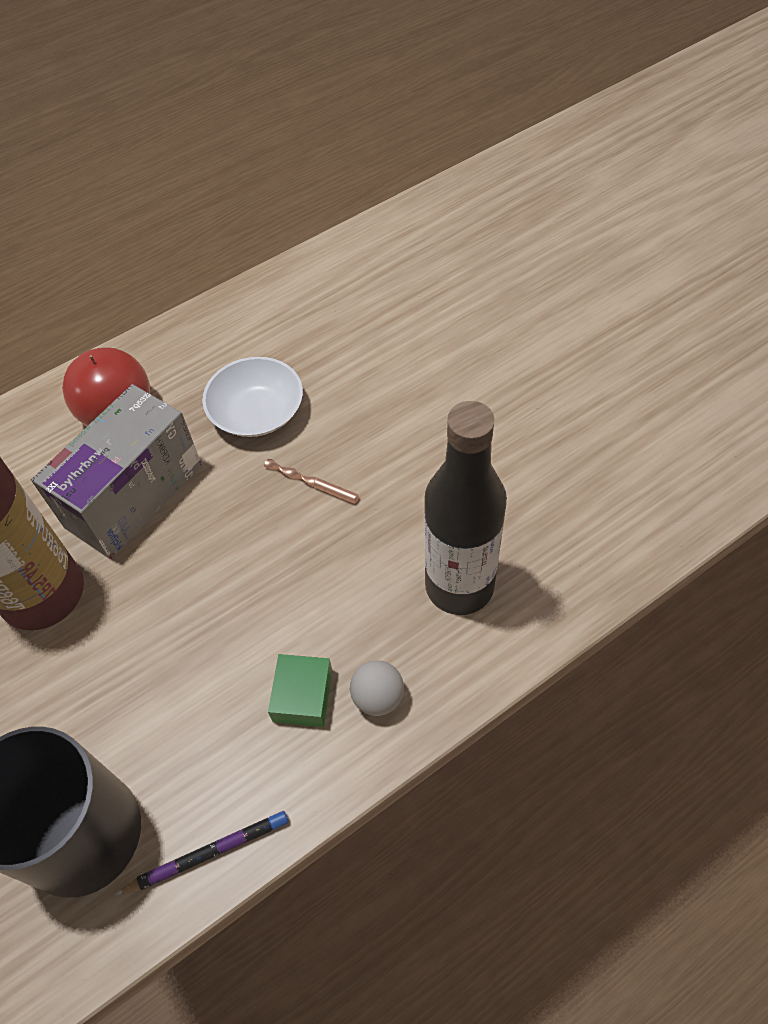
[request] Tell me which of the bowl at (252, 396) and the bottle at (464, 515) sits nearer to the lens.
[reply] The bottle.
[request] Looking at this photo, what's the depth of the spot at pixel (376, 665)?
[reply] Approximately 0.678 m.
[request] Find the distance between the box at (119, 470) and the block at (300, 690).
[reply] Approximately 0.241 m.
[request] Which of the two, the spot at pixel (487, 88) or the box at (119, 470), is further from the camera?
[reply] The spot at pixel (487, 88).
